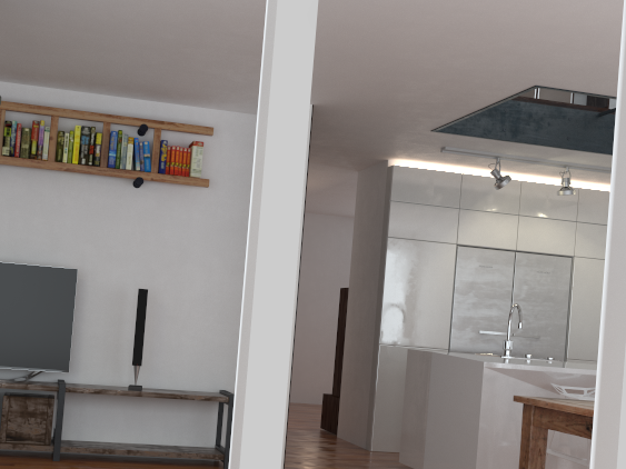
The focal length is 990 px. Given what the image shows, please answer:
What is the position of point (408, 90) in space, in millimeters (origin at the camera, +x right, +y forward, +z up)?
(584, 6180, 880)

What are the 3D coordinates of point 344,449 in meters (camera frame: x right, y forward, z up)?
(0.26, 8.24, -1.81)

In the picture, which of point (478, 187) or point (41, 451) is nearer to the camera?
point (41, 451)

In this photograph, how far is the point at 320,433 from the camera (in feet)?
30.5

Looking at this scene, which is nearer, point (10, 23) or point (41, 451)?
point (10, 23)

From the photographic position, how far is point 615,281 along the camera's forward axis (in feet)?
7.55

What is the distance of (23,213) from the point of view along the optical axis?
263 inches

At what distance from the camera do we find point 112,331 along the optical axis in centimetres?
679

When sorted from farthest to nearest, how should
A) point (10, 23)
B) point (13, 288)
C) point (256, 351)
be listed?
point (13, 288) → point (10, 23) → point (256, 351)

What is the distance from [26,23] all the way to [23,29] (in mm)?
114

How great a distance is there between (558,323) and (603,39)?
172 inches

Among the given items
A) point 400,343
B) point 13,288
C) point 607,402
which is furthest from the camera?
point 400,343

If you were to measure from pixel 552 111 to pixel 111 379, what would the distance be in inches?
150

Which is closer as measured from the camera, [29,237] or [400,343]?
[29,237]

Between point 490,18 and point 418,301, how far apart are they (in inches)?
161

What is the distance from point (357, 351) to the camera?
887 cm

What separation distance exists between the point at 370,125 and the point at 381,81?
1.26 metres

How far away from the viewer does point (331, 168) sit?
932 centimetres

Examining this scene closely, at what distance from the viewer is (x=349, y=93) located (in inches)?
251

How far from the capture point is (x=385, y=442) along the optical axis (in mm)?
8315

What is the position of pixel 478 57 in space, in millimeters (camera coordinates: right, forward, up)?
(874, 5361, 935)

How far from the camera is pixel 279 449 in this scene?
78.6 inches

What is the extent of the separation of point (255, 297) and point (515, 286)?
277 inches
